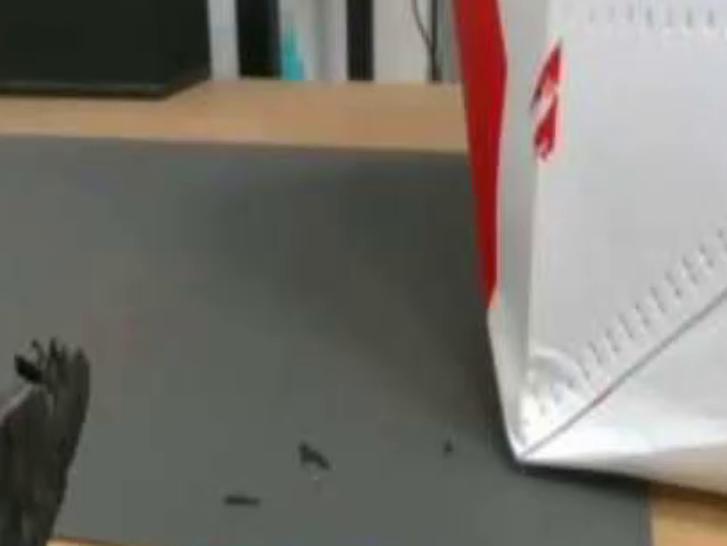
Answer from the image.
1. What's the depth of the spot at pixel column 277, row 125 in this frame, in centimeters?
roughly 68.7 centimeters
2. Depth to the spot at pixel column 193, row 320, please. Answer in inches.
roughly 14.7 inches
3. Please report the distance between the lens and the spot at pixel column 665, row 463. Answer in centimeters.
roughly 24.4 centimeters
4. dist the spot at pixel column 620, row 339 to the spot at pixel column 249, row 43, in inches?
roughly 32.7 inches
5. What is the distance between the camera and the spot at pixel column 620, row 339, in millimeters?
roughly 246 millimeters
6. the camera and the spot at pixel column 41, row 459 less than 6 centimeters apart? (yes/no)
no
